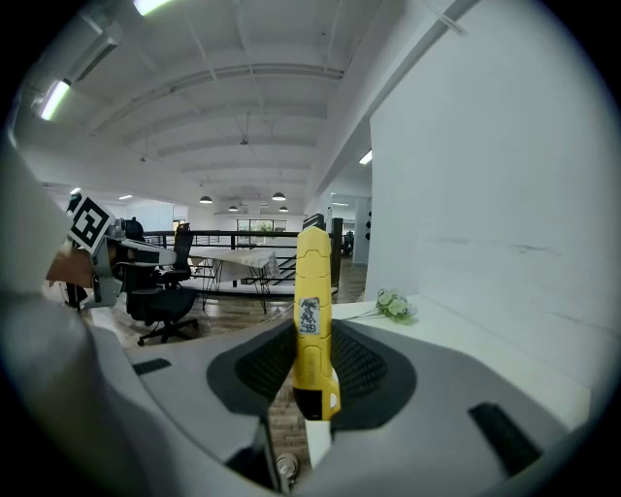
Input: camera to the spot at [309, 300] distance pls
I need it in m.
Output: Approx. 0.107 m
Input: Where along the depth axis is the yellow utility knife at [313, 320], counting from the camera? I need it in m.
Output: Approx. 0.102 m
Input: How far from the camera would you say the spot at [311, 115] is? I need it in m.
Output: Approx. 2.610 m
